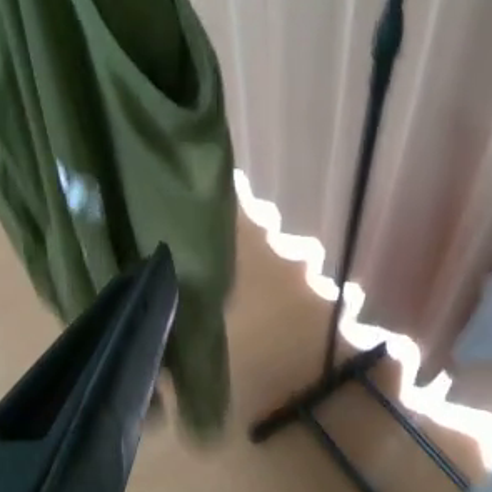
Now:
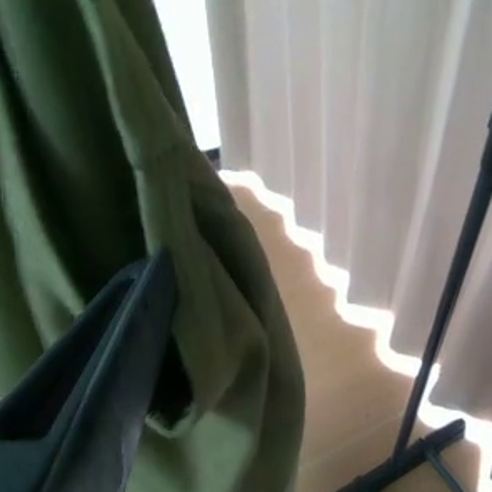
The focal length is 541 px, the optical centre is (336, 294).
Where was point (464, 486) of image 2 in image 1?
[388, 396]
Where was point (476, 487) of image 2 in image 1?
[398, 396]
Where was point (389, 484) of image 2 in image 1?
[321, 400]
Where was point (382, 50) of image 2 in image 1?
out of view
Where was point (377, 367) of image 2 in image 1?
[308, 295]
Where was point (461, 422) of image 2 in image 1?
[384, 343]
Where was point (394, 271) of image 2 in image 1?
[317, 203]
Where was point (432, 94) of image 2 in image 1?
[338, 25]
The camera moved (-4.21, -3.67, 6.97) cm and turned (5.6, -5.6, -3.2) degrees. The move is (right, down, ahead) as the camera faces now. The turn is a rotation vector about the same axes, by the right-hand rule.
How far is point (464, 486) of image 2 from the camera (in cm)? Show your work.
Match in image 1: (388, 396)
Lens distortion: small
Without the rotation = (388, 396) rotated by (-5.6, 5.6, 3.2) degrees = (436, 458)
Disparity in x = 436 - 464 = -28 px
Pixels from centre = 436 - 336 = 100 px
Depth = (focal length * move right - pixels from centre * move ahead) / disparity = (541 * (-4.21) - 100 * 6.97) / (-28) = (-2277.61 - 697) / (-28) = -2974.61 / (-28) = 106.2 cm
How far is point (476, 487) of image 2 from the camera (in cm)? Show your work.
Match in image 1: (398, 396)
Lens distortion: small
Without the rotation = (398, 396) rotated by (-5.6, 5.6, 3.2) degrees = (447, 459)
Disparity in x = 447 - 476 = -29 px
Pixels from centre = 447 - 336 = 111 px
Depth = (focal length * move right - pixels from centre * move ahead) / disparity = (541 * (-4.21) - 111 * 6.97) / (-29) = (-2277.61 - 773.67) / (-29) = -3051.28 / (-29) = 105.2 cm
